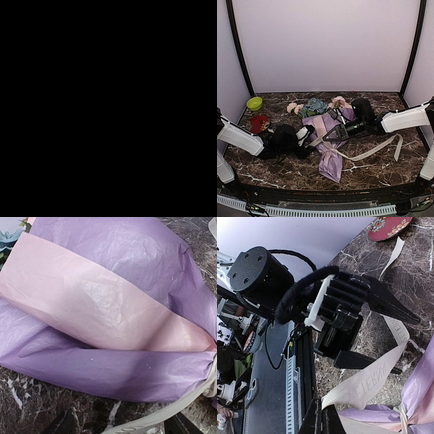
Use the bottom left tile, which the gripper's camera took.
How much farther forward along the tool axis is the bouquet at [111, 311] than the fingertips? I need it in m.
0.041 m
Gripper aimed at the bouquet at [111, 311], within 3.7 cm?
nope
